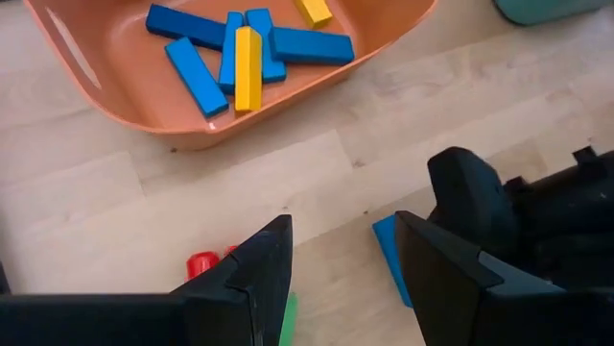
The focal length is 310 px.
the blue bar at [182, 53] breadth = 2.4 cm
distance camera to the orange bin = 27.8 cm
length estimate for the blue bar at [182, 53] = 7.7 cm
